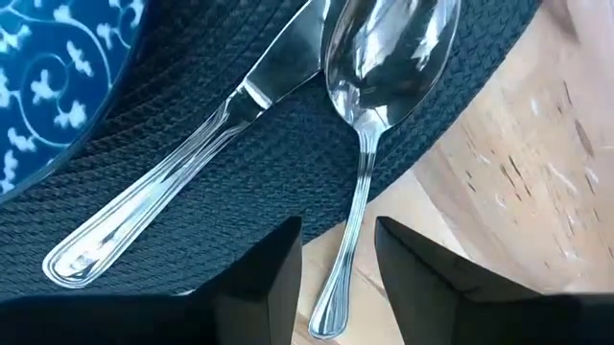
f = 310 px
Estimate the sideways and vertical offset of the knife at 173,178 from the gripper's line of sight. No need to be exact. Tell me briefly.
I'd say 60 mm left and 16 mm up.

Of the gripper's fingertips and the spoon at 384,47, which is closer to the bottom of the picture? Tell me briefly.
The gripper's fingertips are closer to the bottom edge than the spoon at 384,47.

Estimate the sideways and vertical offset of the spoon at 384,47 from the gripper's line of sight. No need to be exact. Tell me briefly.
I'd say 13 mm right and 59 mm up.

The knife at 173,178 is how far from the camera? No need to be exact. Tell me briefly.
110 mm.

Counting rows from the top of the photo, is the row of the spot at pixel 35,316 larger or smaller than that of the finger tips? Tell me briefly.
The row number is larger for the spot at pixel 35,316.

